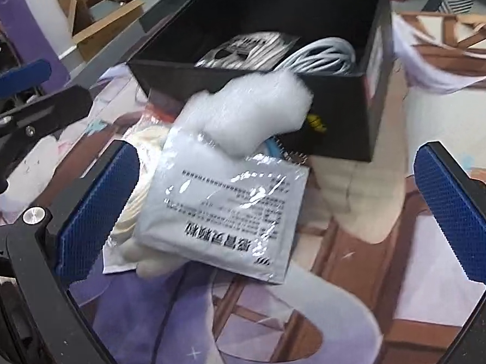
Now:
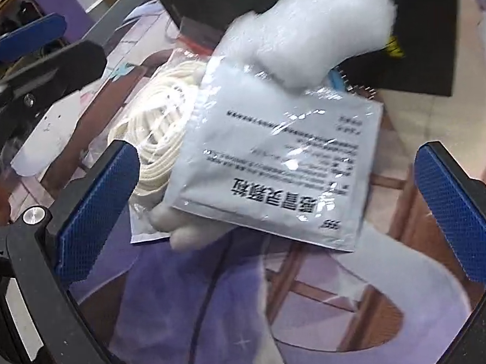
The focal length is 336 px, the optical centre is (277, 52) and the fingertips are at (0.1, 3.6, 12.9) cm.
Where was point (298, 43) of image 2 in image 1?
[236, 123]
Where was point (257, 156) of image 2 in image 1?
[205, 206]
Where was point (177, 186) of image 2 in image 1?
[142, 227]
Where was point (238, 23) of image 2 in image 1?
[194, 100]
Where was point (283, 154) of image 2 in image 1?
[226, 206]
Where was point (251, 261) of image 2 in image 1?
[201, 289]
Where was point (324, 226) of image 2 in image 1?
[257, 262]
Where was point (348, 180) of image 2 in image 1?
[277, 228]
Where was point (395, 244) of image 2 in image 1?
[316, 279]
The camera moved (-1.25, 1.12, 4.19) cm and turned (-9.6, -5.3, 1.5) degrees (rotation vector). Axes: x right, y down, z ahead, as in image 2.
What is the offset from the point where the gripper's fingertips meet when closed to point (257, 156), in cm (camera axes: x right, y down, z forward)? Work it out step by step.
In image 1: (205, 206)
Lens distortion: too large to triangulate
Depth ≈ 13.3 cm
Right of the camera ≈ -0.8 cm
Down from the camera ≈ 4.3 cm
Offset = (right, down, depth) - fingertips = (-0.8, 4.3, 13.3) - (0.1, 3.6, 12.9) = (-0.9, 0.7, 0.4) cm
Between the fingers? yes
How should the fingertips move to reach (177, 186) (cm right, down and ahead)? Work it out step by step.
In image 1: (142, 227)
Lens distortion: too large to triangulate
Depth ≈ 13.0 cm
Right of the camera ≈ -4.3 cm
Down from the camera ≈ 5.7 cm
Offset = (right, down, depth) - fingertips = (-4.3, 5.7, 13.0) - (0.1, 3.6, 12.9) = (-4.4, 2.1, 0.1) cm
Between the fingers? no
